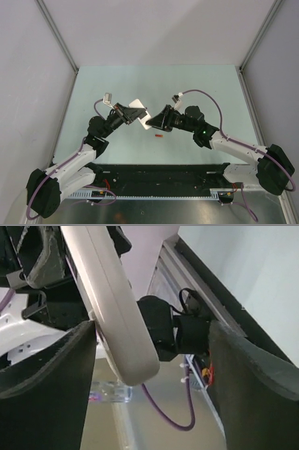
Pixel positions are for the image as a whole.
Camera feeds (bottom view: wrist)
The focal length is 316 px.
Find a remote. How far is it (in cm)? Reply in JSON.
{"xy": [91, 257], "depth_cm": 12.1}
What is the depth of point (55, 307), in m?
0.312
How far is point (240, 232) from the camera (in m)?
0.484
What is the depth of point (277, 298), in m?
0.398
